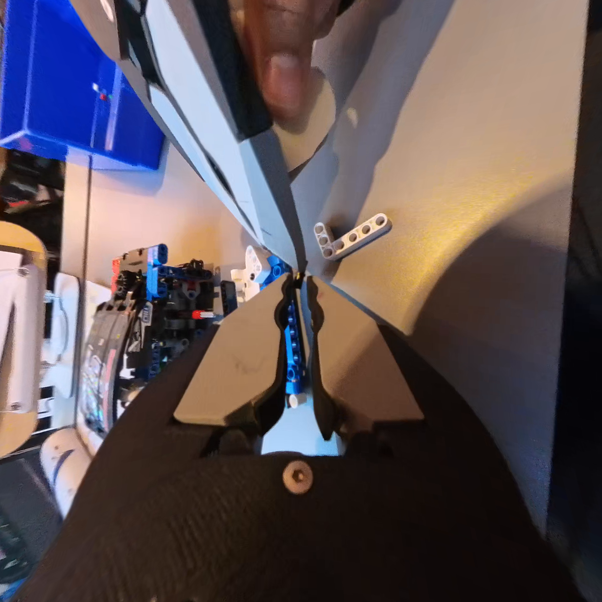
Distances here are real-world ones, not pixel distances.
As the crow flies, the spot at pixel (2, 127) to the spot at pixel (310, 224) is 20 inches.
As the crow flies, the spot at pixel (192, 285) to the spot at pixel (394, 377) is 7 inches.
As the crow flies, the spot at pixel (201, 590) to the spot at pixel (33, 404) is 21 inches.
The nearer to the camera, of the spot at pixel (253, 173) and the spot at pixel (33, 404), is the spot at pixel (253, 173).
The spot at pixel (192, 285) sits 8 inches from the camera.
Between the spot at pixel (2, 127) and the spot at pixel (310, 224), the more distant from the lens is the spot at pixel (2, 127).
Of the two, the spot at pixel (394, 377) and the spot at pixel (201, 590), the one nearest the camera is the spot at pixel (201, 590).
